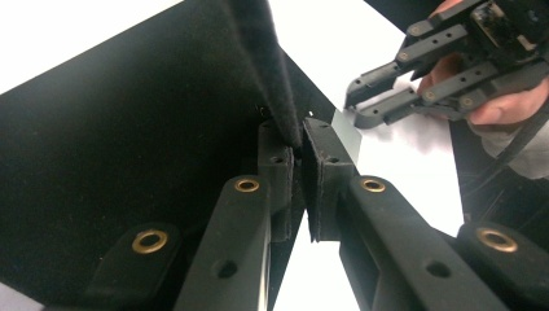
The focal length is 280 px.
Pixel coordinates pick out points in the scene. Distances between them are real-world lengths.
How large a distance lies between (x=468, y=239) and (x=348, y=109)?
16.7 centimetres

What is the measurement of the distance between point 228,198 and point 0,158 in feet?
0.27

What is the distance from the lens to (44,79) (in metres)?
0.12

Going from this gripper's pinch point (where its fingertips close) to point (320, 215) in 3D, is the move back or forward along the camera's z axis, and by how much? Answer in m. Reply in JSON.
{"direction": "back", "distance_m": 0.021}

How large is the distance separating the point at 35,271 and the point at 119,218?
2.6 cm

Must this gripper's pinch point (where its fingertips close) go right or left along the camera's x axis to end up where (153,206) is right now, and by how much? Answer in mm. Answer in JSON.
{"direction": "left", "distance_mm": 48}

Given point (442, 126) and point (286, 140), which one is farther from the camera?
point (442, 126)

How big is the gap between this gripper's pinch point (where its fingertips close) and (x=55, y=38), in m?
0.12

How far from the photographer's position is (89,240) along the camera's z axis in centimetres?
8.9

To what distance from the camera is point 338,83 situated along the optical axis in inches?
9.34

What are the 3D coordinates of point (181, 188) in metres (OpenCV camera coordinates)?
(-0.035, 0.012, 0.106)

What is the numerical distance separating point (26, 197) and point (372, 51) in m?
0.32

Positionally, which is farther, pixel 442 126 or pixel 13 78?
pixel 442 126

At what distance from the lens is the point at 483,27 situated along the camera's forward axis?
0.18m

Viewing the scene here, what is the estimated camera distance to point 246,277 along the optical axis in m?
0.05

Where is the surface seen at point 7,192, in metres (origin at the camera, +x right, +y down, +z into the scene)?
(-0.085, 0.012, 0.089)

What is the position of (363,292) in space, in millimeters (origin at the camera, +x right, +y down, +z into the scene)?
(22, 33, 68)

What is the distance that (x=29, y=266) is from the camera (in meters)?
0.08

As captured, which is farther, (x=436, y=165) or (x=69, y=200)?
(x=436, y=165)

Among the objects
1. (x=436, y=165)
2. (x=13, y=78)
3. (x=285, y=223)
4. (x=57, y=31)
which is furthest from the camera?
(x=436, y=165)

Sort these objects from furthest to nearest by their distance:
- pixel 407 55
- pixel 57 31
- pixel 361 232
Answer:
pixel 407 55 → pixel 57 31 → pixel 361 232

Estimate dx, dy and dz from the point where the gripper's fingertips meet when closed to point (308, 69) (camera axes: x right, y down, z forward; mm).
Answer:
(23, -65, 118)

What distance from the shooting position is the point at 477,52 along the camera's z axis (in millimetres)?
191

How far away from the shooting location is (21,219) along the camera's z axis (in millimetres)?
87

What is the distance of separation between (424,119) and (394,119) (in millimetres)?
112

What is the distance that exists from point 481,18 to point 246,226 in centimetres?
21.8

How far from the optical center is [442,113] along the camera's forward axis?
196 millimetres
